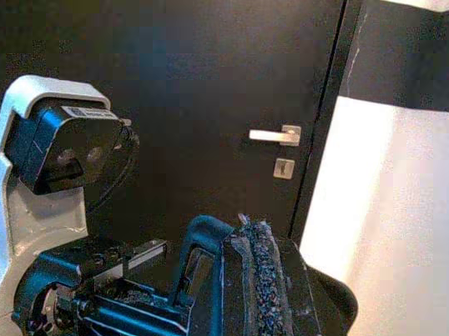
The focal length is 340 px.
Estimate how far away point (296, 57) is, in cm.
81.6
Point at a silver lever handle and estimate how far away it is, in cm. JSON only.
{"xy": [290, 135], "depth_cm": 85.8}
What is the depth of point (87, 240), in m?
0.168
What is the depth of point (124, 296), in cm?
14.0
